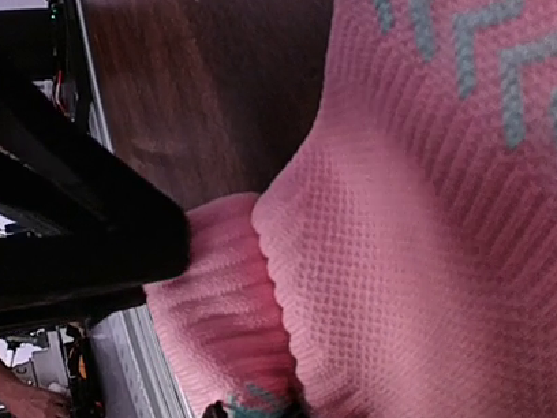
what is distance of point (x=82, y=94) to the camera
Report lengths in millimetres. It's about 292 mm away.
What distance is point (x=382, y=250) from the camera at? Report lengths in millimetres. That's 68 mm.
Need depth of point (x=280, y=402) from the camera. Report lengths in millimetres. Looks like 83 mm.
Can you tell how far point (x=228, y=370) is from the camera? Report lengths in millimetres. 85 mm or so.
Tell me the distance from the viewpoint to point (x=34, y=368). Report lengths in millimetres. Roughly 850 mm from the viewpoint.
